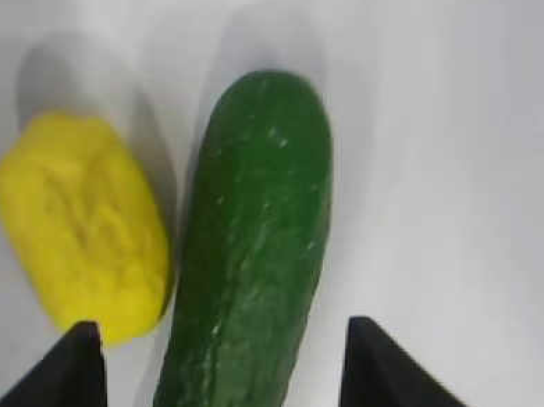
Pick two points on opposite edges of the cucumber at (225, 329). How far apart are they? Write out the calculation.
Real span ≈ 3.6 cm
Edges: (173, 319), (298, 345)
Apparent span = √((298 − 173)² + (345 − 319)²) = 128 px
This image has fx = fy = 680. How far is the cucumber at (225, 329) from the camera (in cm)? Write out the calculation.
Distance = focal length × real span ÷ apparent span = 680 × 3.6 ÷ 128 = 19.1 cm
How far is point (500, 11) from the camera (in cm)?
19.8
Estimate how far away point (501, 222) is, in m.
0.212
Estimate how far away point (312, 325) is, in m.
0.227
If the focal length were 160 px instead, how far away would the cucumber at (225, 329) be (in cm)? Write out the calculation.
Distance = focal length × real span ÷ apparent span = 160 × 3.6 ÷ 128 = 4.5 cm
